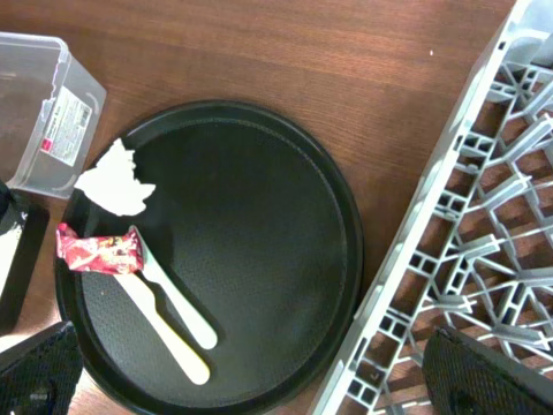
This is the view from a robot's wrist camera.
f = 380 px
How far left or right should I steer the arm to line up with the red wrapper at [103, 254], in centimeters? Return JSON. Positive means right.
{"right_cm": -17.4}
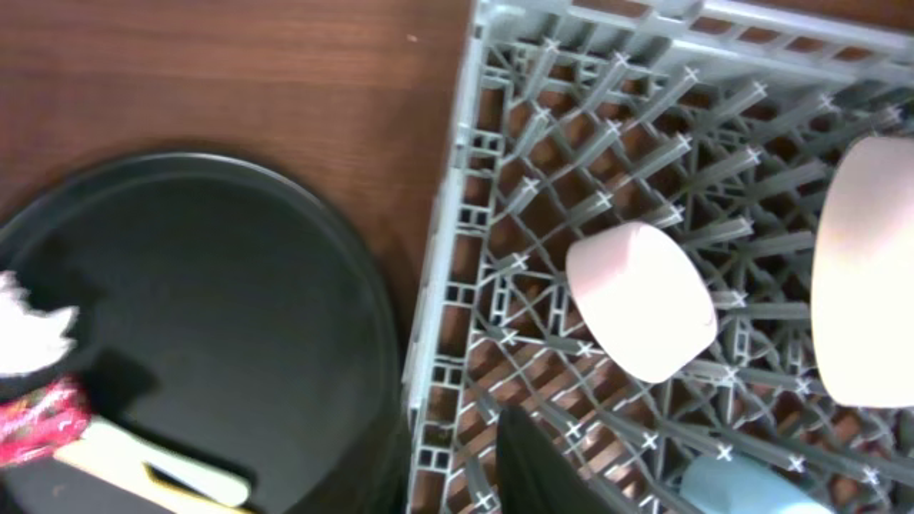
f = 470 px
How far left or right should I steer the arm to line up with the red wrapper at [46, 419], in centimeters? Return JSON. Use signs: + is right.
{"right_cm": -30.7}
